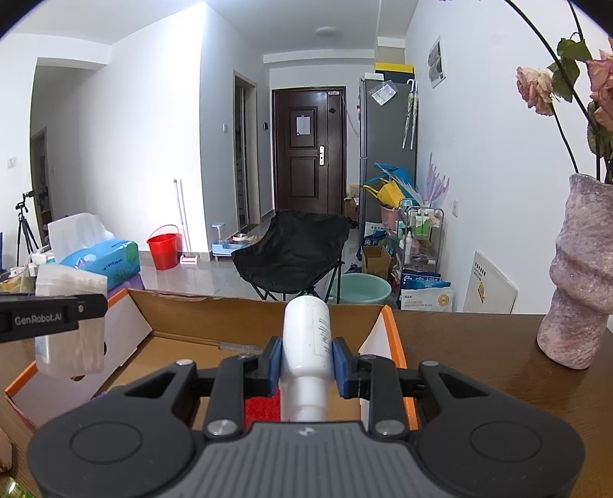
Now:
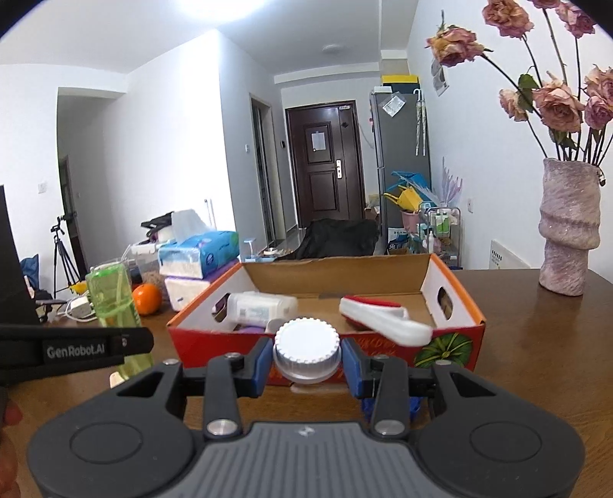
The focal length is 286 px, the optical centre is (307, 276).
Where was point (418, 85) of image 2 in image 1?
[412, 75]
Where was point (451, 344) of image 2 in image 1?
out of view
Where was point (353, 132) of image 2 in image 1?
[340, 119]
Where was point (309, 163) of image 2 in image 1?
[291, 147]
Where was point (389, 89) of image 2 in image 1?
[381, 76]
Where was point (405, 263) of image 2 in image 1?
[340, 316]
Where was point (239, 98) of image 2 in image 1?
[221, 76]
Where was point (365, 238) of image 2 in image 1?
[334, 235]
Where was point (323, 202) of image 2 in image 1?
[302, 189]
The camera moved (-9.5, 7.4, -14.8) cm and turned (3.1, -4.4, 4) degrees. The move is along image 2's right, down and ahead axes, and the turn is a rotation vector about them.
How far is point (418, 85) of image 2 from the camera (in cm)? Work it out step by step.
Same point in image 1: (412, 75)
Lens distortion: too large to triangulate
Depth by eye ≈ 234.1 cm
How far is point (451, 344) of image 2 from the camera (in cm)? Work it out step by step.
Same point in image 1: out of view, so can't triangulate
Depth by eye ≈ 23.2 cm
